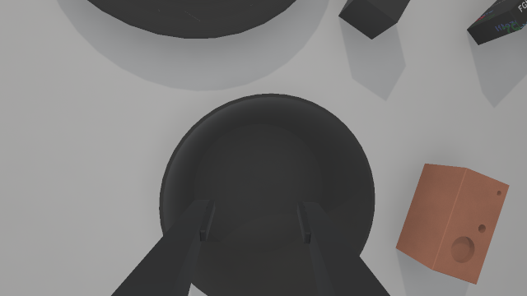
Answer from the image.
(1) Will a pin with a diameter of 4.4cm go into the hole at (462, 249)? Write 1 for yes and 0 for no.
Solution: 0
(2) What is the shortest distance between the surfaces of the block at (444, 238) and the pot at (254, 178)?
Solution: 7.0cm.
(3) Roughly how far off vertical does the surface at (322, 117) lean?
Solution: 4 degrees.
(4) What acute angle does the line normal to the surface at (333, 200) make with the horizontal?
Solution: 21 degrees.
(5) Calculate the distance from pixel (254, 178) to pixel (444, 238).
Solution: 15.8cm.
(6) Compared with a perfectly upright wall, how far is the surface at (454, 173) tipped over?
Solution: 0 degrees.
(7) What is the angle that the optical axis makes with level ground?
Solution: 81 degrees.
